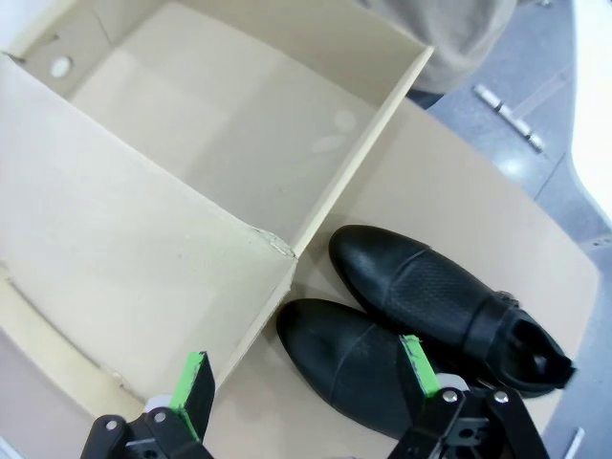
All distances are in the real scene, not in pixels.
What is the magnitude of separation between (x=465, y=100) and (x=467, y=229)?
1421mm

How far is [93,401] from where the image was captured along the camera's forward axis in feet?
0.80

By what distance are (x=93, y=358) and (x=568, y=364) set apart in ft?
1.48

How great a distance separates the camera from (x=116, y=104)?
323mm

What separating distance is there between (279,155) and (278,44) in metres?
0.14

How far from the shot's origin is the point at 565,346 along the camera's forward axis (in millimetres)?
348

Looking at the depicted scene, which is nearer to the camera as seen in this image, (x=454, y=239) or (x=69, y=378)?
(x=69, y=378)

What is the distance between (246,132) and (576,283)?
46.4 centimetres

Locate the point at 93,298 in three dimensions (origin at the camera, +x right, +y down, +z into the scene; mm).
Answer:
(-171, 49, 242)

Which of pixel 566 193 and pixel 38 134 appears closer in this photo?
pixel 38 134

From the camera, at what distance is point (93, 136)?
19.7cm

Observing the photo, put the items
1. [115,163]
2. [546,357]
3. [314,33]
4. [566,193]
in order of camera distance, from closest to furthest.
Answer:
[115,163]
[546,357]
[314,33]
[566,193]

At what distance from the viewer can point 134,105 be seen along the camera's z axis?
0.33 metres

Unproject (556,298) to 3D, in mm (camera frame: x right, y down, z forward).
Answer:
(324, 78, 357)

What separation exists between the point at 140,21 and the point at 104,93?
10.7cm

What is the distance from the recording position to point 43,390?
26.3cm

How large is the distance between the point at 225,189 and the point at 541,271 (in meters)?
0.38

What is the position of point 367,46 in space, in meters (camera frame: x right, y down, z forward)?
(0.059, -0.177, 0.283)

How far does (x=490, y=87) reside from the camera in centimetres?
150.7

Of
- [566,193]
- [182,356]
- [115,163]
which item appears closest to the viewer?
[115,163]

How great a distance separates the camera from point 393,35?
254 millimetres

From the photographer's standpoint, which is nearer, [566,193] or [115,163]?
[115,163]

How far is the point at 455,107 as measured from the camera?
1.45 meters
